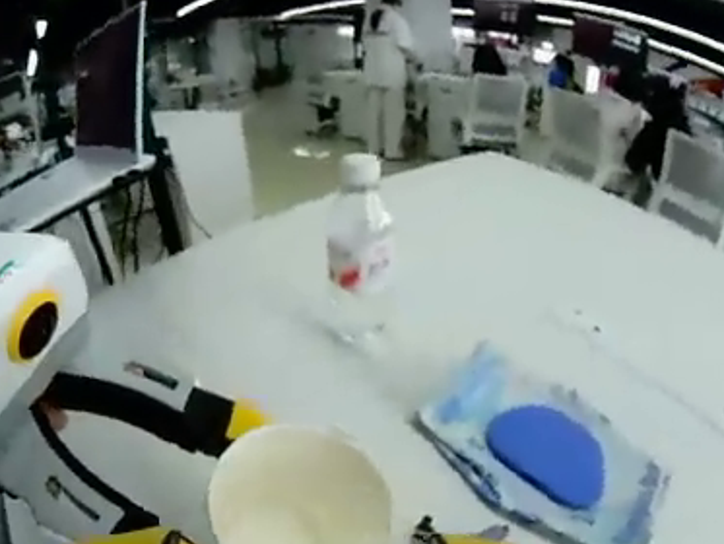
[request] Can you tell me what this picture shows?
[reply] A robot gripper is at a white table with a pale cup, a clear bottle with a white cap and a blue packet, with chairs and people in the room behind.
[request] Depth of the cup near column 301, row 510 from the viewer? Report lengths in centimetres. No need to be exact. Tell me briefly.
[reply] About 14 centimeters.
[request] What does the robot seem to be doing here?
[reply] It seems to be gripping or reaching for a cup on a white table.
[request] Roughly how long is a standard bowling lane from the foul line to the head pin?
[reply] About 18 metres (60 feet)
[request] Would you say the surface at column 80, row 340 is behind the surface at column 387, row 34, depth-wise, from the camera's view?
[reply] no
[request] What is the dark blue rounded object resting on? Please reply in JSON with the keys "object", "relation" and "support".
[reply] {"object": "dark blue rounded object", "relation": "on", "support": "light blue and white packet"}
